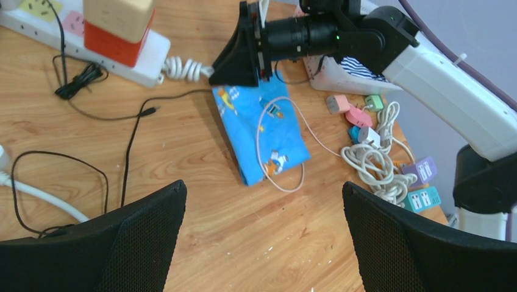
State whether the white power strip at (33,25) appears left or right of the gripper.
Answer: Left.
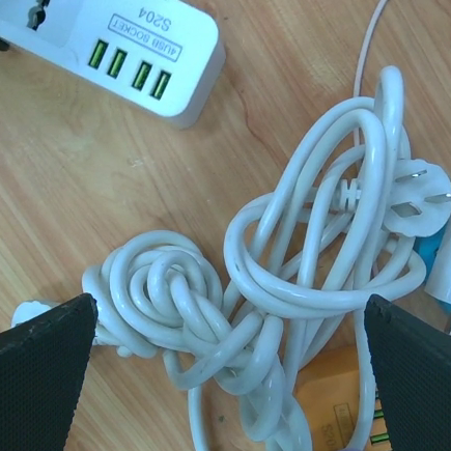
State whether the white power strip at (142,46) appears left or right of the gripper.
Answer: Left.
